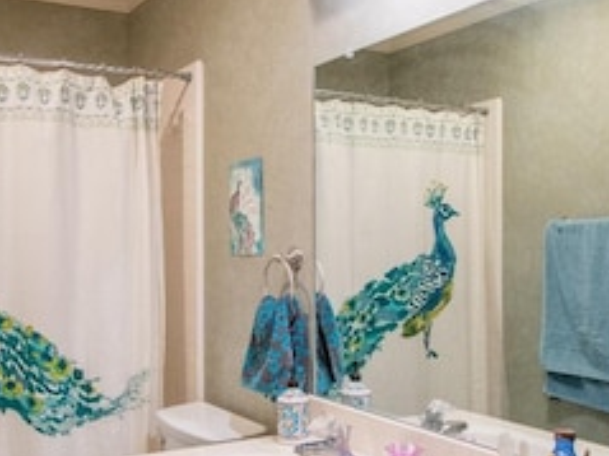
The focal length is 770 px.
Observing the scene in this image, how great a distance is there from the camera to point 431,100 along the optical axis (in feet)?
6.04

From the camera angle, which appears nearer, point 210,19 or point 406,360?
point 406,360

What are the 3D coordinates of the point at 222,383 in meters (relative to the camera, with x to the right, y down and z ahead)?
(-0.30, 0.56, 2.76)

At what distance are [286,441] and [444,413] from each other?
1.70ft

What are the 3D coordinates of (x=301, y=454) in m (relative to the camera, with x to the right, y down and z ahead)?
(-0.01, 0.58, 1.94)

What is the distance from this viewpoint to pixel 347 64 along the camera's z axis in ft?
6.93

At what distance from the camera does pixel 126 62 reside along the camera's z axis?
361 centimetres

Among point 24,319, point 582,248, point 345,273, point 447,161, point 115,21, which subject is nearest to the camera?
point 582,248

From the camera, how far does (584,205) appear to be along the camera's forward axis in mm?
1479

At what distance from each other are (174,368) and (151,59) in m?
1.33

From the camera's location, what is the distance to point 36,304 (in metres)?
2.64

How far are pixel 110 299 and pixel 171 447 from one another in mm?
577

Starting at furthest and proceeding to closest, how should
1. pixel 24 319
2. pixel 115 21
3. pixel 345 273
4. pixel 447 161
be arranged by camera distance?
pixel 115 21 → pixel 24 319 → pixel 345 273 → pixel 447 161

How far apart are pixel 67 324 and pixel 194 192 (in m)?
0.68

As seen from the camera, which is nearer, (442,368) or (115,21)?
(442,368)

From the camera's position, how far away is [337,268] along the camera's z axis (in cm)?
217

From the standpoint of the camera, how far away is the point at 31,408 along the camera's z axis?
261cm

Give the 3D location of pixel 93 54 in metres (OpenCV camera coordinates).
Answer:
(-0.99, -0.80, 3.54)

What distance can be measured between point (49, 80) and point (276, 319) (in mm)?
1212

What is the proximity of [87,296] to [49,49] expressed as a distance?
1311mm

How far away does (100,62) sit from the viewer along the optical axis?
3569 mm

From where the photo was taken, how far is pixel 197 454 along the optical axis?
201cm

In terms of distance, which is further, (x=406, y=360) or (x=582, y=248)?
(x=406, y=360)
